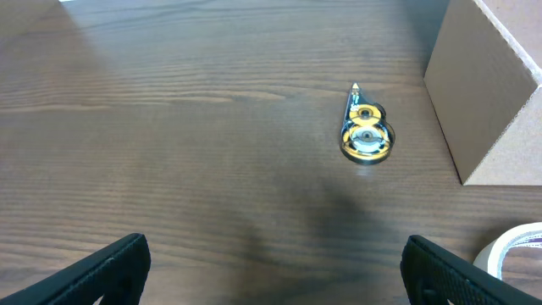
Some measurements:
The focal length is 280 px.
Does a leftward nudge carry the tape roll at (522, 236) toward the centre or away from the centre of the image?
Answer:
toward the centre
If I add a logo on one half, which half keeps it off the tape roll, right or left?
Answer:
left
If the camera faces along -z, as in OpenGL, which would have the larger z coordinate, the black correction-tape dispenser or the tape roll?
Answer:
the tape roll
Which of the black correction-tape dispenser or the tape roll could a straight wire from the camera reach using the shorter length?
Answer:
the tape roll
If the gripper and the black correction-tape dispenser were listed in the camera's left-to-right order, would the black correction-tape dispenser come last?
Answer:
yes
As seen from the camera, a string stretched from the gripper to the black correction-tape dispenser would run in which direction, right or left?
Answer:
right
